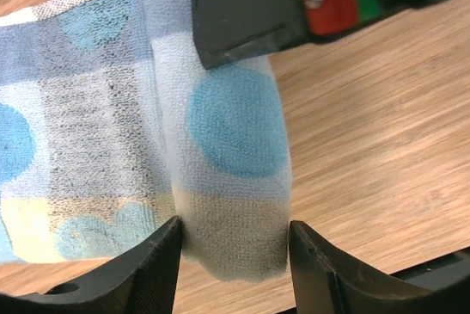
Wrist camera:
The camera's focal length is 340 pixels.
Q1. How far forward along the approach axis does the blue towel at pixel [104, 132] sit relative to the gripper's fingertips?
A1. Approximately 0.043 metres.

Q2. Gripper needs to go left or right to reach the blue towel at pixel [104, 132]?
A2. Left.

